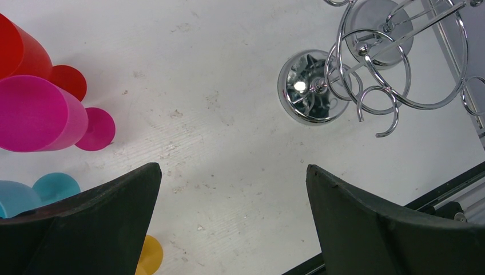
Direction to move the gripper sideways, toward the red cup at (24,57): left.
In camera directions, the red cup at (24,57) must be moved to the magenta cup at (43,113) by 0.6 inches to the right, 2.3 inches down and 0.2 inches forward.
